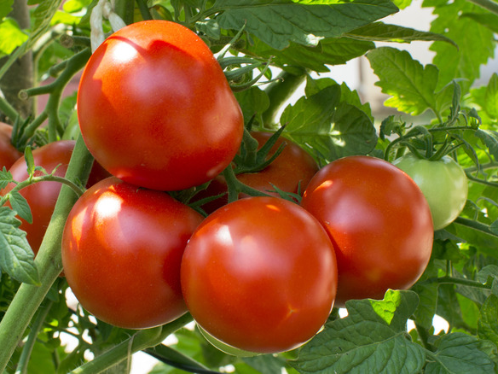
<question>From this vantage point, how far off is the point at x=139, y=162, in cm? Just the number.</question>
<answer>33.3</answer>
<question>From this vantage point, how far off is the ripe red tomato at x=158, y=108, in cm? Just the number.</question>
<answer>32.3</answer>
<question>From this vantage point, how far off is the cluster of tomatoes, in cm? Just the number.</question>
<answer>34.0</answer>
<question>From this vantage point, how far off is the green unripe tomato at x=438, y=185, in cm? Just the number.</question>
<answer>39.9</answer>
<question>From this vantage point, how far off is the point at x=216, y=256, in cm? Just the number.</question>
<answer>31.9</answer>
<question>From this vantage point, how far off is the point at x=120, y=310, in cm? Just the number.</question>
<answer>34.0</answer>
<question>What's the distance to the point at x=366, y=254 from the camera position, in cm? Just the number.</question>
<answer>33.5</answer>
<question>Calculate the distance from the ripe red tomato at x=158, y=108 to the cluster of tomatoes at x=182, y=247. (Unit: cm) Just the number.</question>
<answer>6.3</answer>
